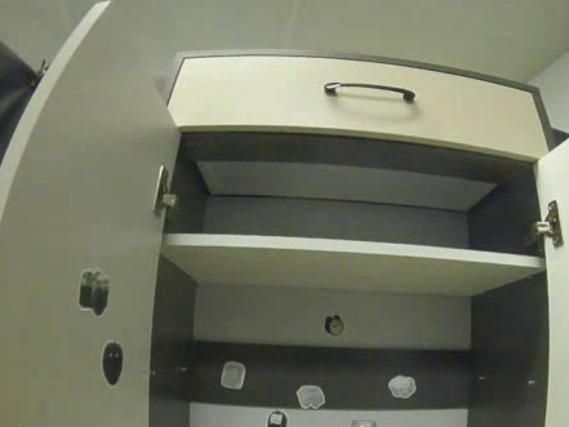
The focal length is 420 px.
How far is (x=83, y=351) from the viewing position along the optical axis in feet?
0.826

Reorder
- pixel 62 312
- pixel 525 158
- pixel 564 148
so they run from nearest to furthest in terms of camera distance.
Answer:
pixel 62 312, pixel 564 148, pixel 525 158

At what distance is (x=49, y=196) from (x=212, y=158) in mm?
345

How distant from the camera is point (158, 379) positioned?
0.441 meters

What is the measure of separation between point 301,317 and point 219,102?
390 millimetres

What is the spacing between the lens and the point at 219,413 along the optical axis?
22.47 inches

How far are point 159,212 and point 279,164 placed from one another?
20.5 cm

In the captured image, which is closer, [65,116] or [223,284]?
[65,116]

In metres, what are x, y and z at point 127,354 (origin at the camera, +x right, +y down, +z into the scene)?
(-0.143, 0.134, 0.328)

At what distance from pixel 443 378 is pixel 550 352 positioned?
0.817 ft

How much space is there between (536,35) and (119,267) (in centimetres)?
209.8

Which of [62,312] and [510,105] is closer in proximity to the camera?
[62,312]

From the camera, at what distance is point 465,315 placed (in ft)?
2.062

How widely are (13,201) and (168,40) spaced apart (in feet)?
6.904

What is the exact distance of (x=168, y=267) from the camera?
0.509 m

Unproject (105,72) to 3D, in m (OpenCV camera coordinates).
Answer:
(-0.135, -0.131, 0.282)

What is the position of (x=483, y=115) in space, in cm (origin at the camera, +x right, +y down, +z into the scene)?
(25.6, -16.4, 49.8)

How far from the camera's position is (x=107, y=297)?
30.1 centimetres

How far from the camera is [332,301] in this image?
64.3cm

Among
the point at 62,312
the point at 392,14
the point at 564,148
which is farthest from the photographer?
the point at 392,14

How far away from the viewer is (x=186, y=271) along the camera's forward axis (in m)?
0.577

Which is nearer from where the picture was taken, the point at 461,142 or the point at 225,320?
the point at 461,142

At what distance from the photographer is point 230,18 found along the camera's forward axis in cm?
181.9
